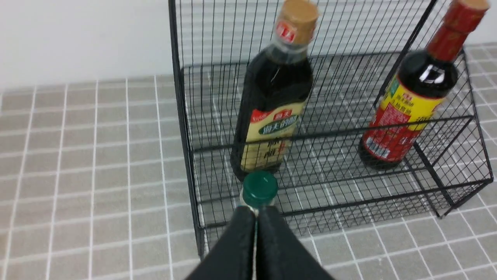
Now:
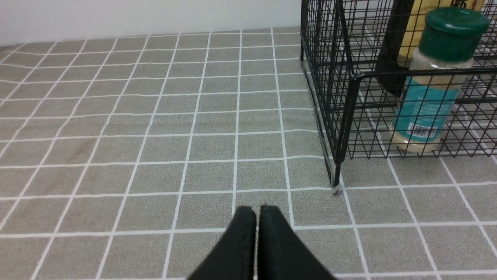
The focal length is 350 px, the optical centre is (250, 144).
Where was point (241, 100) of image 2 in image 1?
[131, 173]
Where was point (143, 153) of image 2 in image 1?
[52, 242]
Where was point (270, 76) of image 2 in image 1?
[155, 141]
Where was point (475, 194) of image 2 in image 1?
hidden
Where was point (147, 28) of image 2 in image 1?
[31, 83]
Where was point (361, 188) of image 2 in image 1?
hidden
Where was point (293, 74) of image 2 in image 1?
[174, 138]
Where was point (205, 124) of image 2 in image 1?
[103, 204]
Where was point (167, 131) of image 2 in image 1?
[70, 216]
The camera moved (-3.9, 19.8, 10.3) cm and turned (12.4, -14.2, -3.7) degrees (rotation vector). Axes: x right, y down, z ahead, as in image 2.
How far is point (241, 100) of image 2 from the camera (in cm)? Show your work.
Same point in image 1: (131, 173)
Lens distortion: small
Without the rotation = (131, 173) rotated by (-12.4, 14.2, 3.7) degrees = (215, 244)
Shift in y = 244 - 100 = 144 px
Pixels from centre = 244 - 144 = 100 px
Depth = (focal length * move down - pixels from centre * move ahead) / shift = (350 * 19.8 - 100 * 10.3) / 144 = (6930 - 1030) / 144 = 5900 / 144 = 41.0 cm
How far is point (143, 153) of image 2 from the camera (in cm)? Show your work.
Same point in image 1: (52, 242)
Lens distortion: small
Without the rotation = (52, 242) rotated by (-12.4, 14.2, 3.7) degrees = (136, 304)
Shift in y = 304 - 153 = 151 px
Pixels from centre = 304 - 144 = 160 px
Depth = (focal length * move down - pixels from centre * move ahead) / shift = (350 * 19.8 - 160 * 10.3) / 151 = (6930 - 1648) / 151 = 5282 / 151 = 35.0 cm
